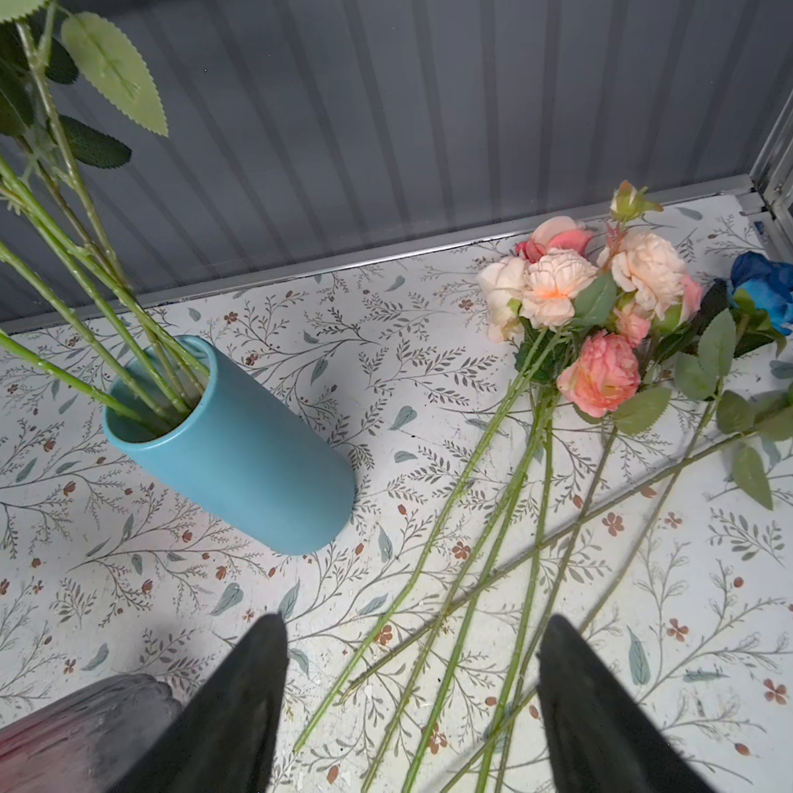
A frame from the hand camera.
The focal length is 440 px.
Q: Planning a pinch grasp: is the peach rose at pixel x=601, y=381 narrower than the 11cm finger gap?
[a] No
[b] Yes
A: b
Q: ok so the blue vase at pixel x=244, y=458 and the blue rose at pixel x=772, y=282, which one is further away from the camera in this shot
[a] the blue rose
[b] the blue vase
A: a
Q: What is the distance between the blue vase at pixel x=244, y=458 and the blue rose at pixel x=772, y=282, measured point to point?
[a] 28.9cm
[b] 43.4cm
A: b
